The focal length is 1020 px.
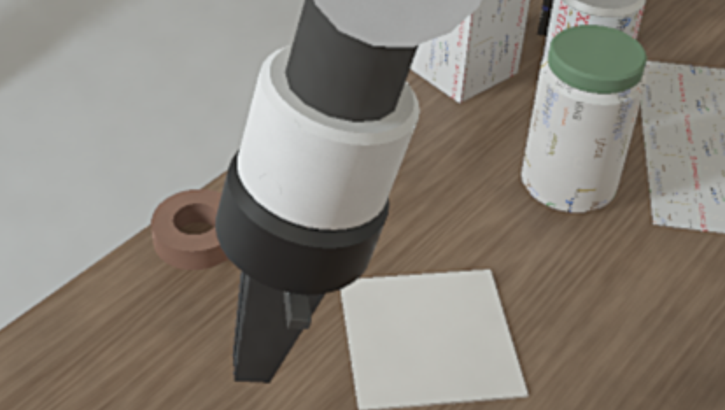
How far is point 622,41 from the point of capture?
70.8cm

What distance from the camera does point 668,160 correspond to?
811mm

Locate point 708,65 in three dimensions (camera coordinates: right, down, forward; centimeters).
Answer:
(30.7, -12.4, 90.8)

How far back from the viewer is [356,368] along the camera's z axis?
65.1 centimetres

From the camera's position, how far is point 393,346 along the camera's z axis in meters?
0.665

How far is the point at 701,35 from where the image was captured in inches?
37.08

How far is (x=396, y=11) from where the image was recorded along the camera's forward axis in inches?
13.07

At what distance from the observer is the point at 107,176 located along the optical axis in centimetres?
184.0

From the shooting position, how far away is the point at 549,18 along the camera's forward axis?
0.918 metres

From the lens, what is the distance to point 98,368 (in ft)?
2.120
